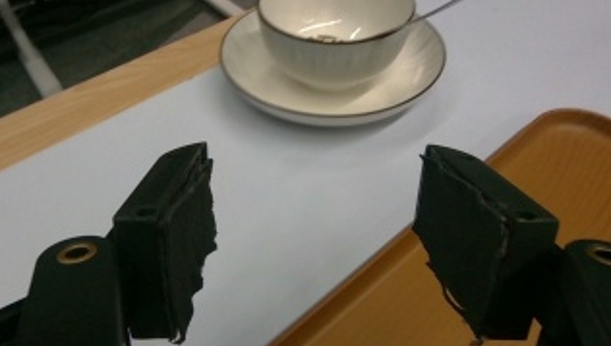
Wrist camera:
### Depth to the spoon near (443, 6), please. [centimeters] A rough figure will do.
44 cm

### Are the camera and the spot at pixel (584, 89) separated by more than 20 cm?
yep

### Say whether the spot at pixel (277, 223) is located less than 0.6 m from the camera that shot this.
yep

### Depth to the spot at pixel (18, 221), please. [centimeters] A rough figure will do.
26 cm

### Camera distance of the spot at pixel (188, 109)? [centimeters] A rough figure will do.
34 cm

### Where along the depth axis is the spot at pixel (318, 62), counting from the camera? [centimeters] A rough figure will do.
28 cm

